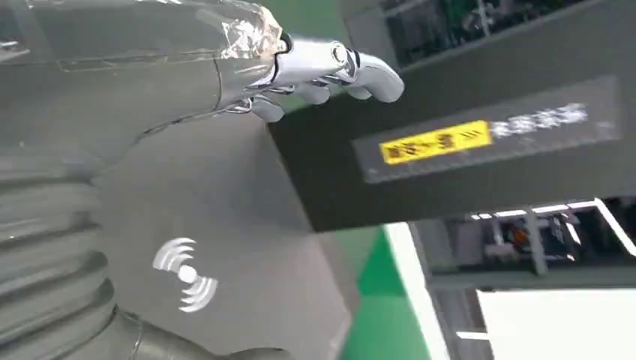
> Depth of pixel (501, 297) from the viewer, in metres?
2.295 metres
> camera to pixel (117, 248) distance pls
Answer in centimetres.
18.7 centimetres
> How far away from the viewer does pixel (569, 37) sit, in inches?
8.1 inches
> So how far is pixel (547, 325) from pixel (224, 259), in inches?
106.9 inches
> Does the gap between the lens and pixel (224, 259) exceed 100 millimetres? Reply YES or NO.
YES
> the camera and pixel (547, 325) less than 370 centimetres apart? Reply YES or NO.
YES
